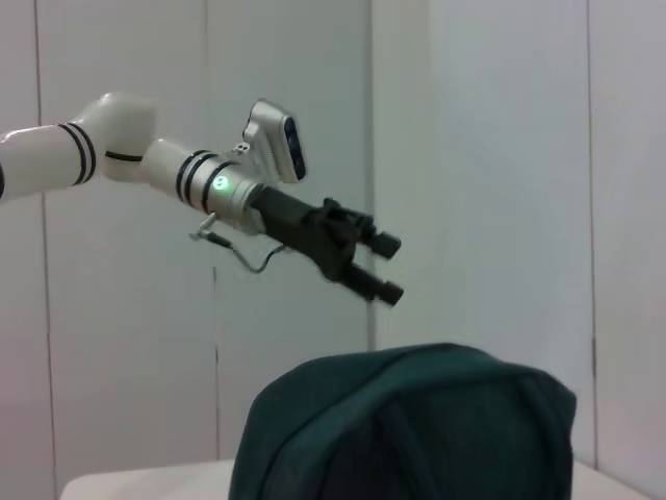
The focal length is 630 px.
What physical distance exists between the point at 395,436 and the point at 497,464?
6.7 cm

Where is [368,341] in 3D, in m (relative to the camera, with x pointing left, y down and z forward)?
(-0.069, 0.212, 1.507)

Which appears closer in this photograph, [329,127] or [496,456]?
[496,456]

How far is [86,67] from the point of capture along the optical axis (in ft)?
4.578

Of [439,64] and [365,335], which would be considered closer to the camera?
[439,64]

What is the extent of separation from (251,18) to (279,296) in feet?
2.082

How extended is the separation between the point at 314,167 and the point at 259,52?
284mm

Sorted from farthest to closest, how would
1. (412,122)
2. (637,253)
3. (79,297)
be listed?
(79,297) → (412,122) → (637,253)

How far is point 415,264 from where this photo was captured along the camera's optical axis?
1186 mm

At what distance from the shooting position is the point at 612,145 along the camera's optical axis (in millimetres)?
684

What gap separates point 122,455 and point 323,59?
1016 mm

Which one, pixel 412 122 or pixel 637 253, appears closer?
pixel 637 253

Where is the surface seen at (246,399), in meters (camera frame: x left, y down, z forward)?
(0.221, 0.345, 1.483)

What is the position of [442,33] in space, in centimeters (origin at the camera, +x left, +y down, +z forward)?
(-16.7, -35.5, 103.0)

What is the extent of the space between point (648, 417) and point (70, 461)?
1.254 m

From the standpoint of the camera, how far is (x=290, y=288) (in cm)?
148.6

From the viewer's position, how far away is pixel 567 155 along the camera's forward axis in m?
0.751

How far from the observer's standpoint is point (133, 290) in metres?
1.441

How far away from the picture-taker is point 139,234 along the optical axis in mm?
1439

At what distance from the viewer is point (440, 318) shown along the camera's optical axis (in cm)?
109.5

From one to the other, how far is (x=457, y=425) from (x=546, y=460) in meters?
0.065

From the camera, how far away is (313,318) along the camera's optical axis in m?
1.493

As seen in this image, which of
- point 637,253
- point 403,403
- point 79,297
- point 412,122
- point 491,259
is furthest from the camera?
point 79,297
